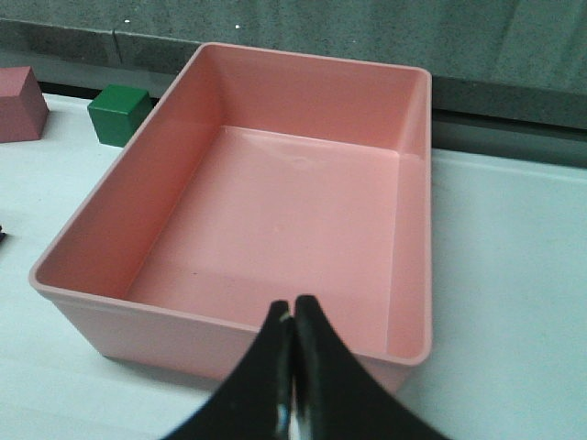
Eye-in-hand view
- If the pink cube @ (x=23, y=107) is nudged a bit to the left in the camera view, does the horizontal gap between it and the green cube @ (x=121, y=107) shrink?
- No.
- If a pointer landed on the pink cube @ (x=23, y=107) when it was meant for the green cube @ (x=121, y=107), which direction would correct it, left or right?
- Right.
